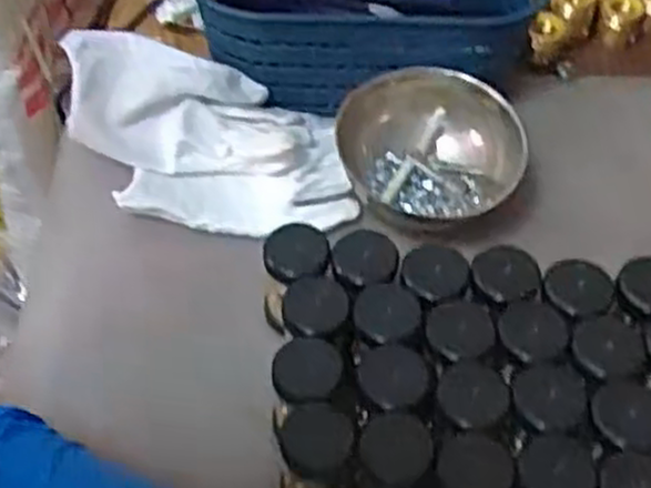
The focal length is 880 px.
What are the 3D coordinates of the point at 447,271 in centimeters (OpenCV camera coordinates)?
(6.3, 1.4, 45.7)

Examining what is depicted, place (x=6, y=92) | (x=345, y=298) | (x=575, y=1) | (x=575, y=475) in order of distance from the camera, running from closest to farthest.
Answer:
(x=575, y=475) → (x=345, y=298) → (x=575, y=1) → (x=6, y=92)

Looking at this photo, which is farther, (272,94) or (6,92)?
(6,92)

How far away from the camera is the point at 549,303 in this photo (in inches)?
17.78

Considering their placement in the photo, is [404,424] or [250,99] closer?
[404,424]

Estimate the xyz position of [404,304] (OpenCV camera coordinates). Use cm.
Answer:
(3.9, 3.0, 44.5)

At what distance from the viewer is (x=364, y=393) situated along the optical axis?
41.3 centimetres

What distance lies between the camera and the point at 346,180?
0.555 m

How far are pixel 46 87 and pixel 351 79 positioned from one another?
395mm

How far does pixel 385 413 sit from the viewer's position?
40.9 centimetres

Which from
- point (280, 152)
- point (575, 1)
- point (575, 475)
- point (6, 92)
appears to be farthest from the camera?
point (6, 92)

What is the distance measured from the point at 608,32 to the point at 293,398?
0.394 metres

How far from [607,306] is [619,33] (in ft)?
0.939

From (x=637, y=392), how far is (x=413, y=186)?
193 millimetres

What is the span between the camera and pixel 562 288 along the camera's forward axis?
1.489ft

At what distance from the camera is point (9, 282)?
3.021ft

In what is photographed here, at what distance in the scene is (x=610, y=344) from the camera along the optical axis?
43.3cm

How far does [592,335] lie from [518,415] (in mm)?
60

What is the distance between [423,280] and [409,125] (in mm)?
127

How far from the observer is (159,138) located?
1.804 ft

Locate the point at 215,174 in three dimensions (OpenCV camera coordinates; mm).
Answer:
(-70, -44, 557)

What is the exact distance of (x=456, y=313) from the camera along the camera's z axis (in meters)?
0.444

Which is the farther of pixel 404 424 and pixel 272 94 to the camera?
pixel 272 94
